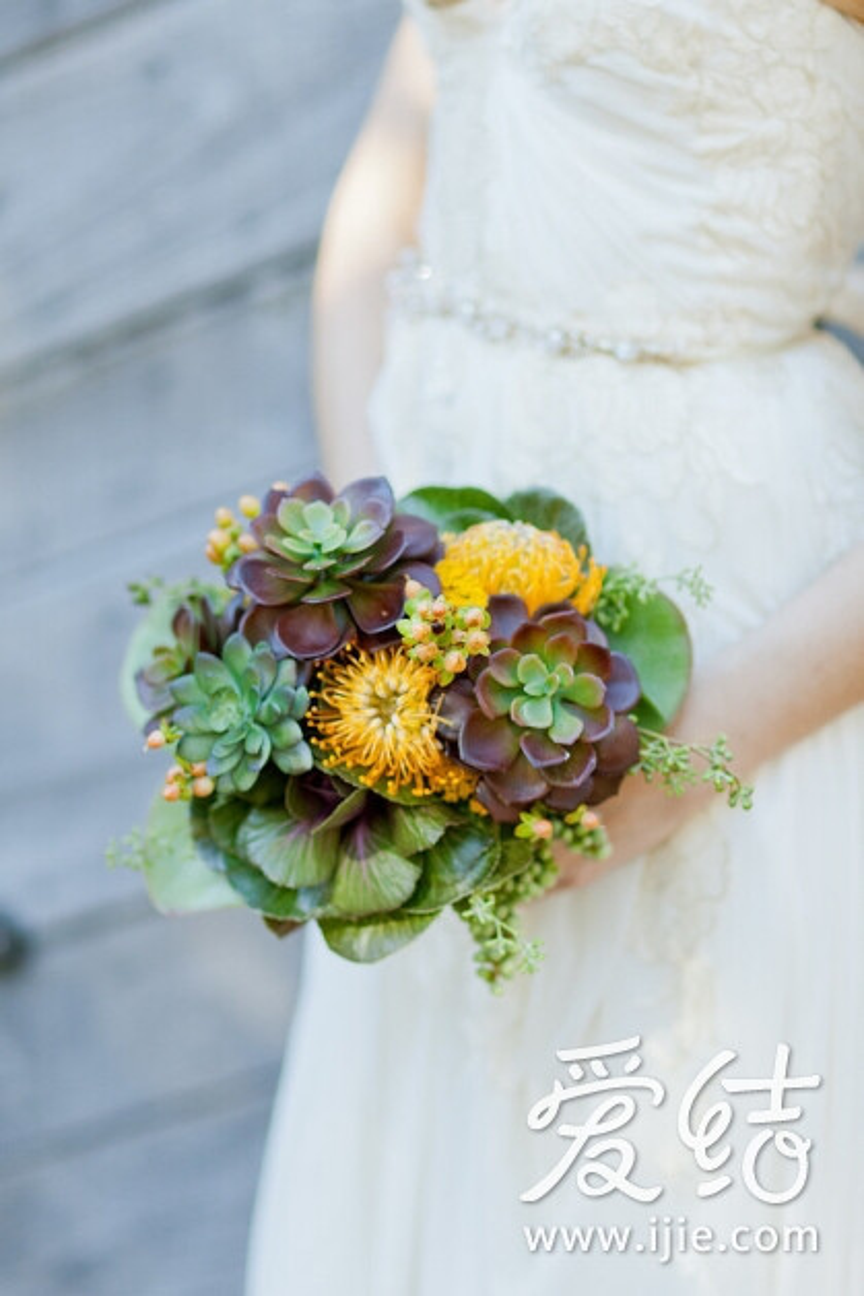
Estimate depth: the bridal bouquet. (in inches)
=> 39.5
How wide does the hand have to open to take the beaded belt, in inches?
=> 0.7
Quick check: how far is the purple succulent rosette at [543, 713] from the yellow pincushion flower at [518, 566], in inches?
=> 3.4
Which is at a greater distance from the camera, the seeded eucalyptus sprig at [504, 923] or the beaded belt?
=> beaded belt
